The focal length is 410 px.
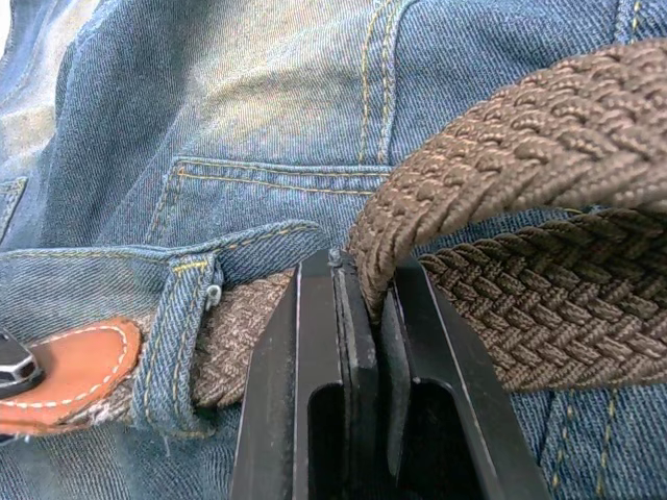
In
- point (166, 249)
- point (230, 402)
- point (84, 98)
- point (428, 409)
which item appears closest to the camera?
point (428, 409)

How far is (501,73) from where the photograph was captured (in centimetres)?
10.1

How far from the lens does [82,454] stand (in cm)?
11.3

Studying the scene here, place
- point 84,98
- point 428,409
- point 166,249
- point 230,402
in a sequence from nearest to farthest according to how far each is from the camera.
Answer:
1. point 428,409
2. point 230,402
3. point 166,249
4. point 84,98

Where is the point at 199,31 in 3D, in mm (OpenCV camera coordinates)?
(-55, -88, 171)

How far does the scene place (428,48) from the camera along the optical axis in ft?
0.355

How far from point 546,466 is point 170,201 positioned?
0.130 meters

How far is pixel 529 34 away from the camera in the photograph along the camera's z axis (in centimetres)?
9.6

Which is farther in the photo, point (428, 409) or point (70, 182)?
point (70, 182)

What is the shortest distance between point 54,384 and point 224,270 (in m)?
0.049

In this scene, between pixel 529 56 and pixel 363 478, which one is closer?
pixel 363 478

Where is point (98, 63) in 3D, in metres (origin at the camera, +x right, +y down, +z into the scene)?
(-0.096, -0.074, 0.168)

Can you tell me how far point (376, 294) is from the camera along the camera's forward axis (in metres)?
0.070

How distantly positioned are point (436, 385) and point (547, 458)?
0.041 m

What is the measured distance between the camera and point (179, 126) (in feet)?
0.526

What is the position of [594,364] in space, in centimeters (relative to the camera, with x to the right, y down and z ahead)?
(4.7, 2.2, 7.3)

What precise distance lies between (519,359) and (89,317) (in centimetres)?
11.9

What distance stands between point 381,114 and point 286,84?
3.9cm

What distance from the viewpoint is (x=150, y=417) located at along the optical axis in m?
0.088

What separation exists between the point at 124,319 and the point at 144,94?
102mm

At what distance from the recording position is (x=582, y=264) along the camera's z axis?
0.078 m

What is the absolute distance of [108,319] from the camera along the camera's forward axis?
0.119 metres

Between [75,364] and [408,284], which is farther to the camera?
[75,364]
